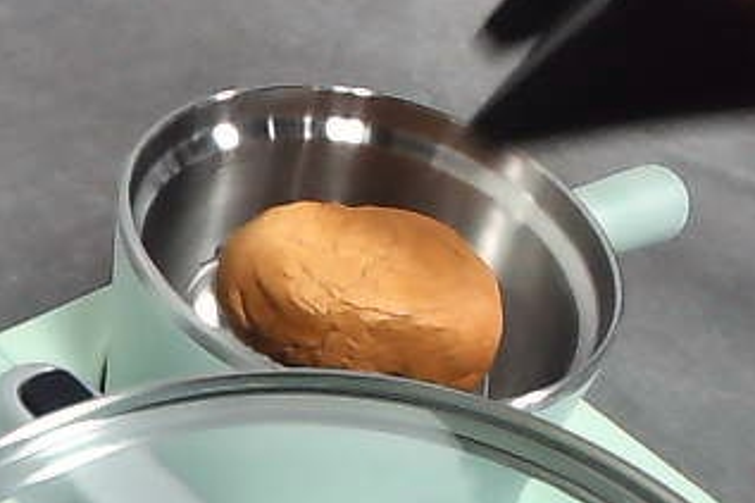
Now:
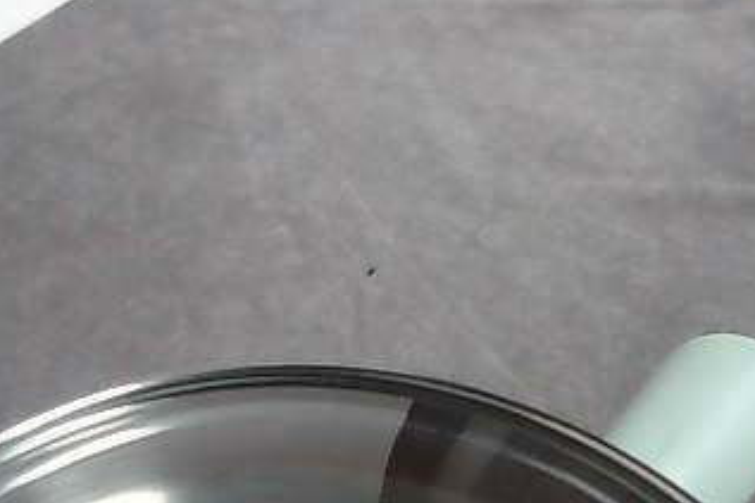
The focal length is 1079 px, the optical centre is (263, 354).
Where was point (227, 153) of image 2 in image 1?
[403, 38]
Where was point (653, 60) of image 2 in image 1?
hidden
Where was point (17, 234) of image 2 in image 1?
[244, 40]
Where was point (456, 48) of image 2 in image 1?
hidden
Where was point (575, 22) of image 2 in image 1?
hidden
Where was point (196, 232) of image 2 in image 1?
[365, 79]
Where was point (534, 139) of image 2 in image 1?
hidden
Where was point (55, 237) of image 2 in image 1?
[269, 50]
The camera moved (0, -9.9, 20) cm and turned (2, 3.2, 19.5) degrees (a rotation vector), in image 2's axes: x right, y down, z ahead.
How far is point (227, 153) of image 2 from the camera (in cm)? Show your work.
Match in image 1: (403, 38)
Lens distortion: small
With the camera's turn undone = (403, 38) rotated by (-2, -3.2, -19.5) degrees = (237, 61)
Parallax in y = 61 - 153 = -92 px
Pixels from centre = 61 - 354 = -293 px
Depth = (focal length * move down - pixels from centre * move ahead) / parallax = (1079 * (-9.9) - (-293) * 20) / (-92) = (-10682.1 - (-5860)) / (-92) = -4822.1 / (-92) = 52.4 cm
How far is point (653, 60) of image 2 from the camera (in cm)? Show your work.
Match in image 1: hidden, so can't triangulate
Depth by eye ≈ 58.7 cm
